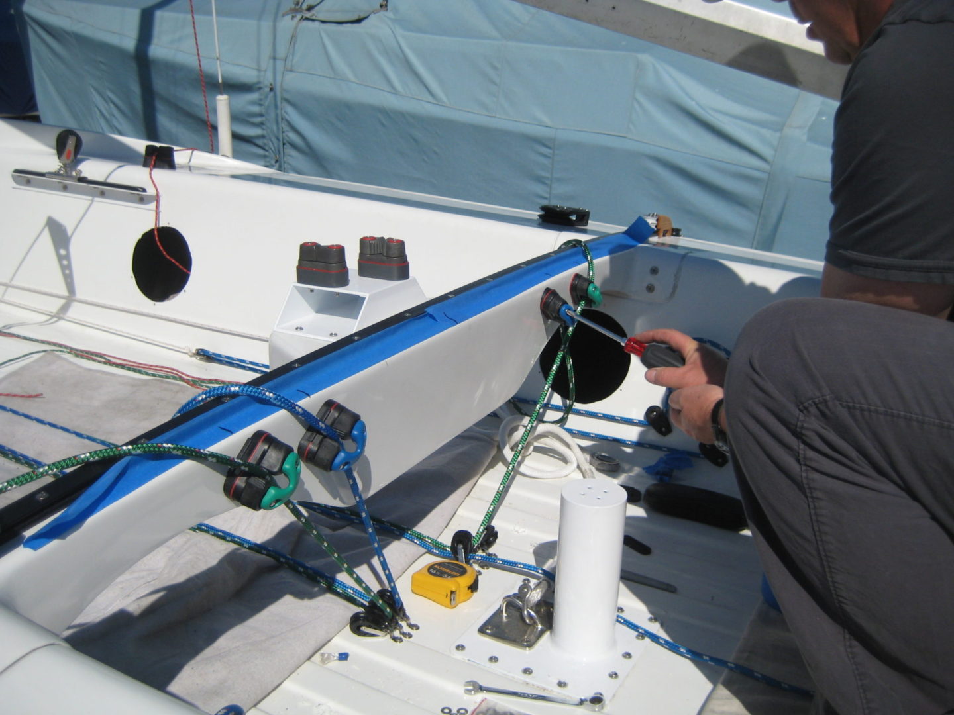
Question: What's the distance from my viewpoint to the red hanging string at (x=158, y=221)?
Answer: 210cm

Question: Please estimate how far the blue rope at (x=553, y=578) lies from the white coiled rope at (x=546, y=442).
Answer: 37cm

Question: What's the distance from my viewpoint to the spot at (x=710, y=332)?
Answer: 172cm

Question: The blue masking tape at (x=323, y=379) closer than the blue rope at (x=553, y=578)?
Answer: yes

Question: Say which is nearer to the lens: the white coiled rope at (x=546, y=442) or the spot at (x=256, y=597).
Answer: the spot at (x=256, y=597)

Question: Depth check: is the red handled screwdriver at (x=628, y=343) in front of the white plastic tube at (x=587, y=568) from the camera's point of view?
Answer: no

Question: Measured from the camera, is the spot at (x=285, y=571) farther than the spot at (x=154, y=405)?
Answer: no

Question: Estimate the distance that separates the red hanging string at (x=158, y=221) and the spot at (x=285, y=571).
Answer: 94cm

